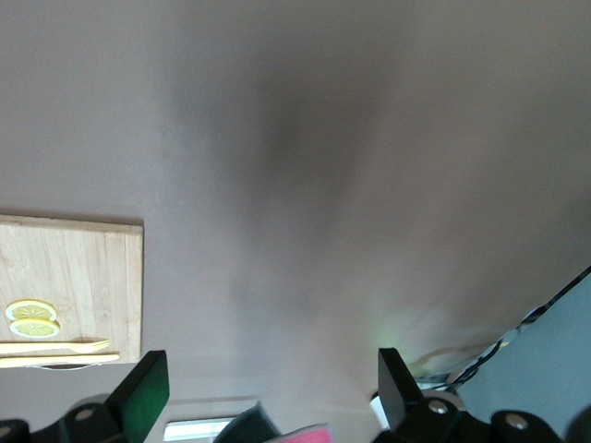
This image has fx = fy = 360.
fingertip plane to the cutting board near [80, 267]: 30 centimeters
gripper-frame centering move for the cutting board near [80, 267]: 27 centimeters left; 3 centimeters down
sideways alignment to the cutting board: 27 centimeters left
